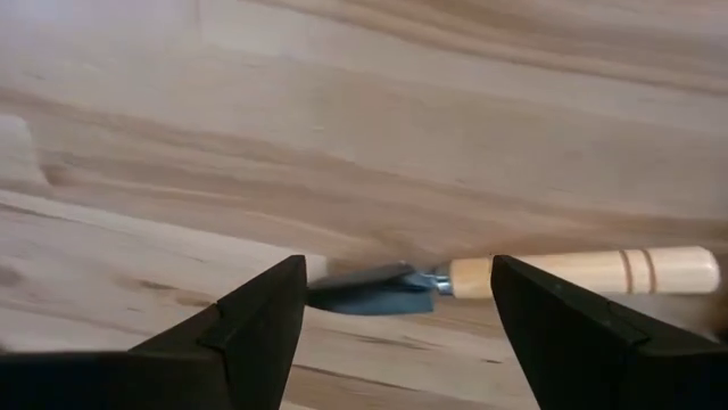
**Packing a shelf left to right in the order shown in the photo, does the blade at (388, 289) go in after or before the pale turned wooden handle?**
before

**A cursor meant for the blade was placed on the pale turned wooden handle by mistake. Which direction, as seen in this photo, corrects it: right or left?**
left

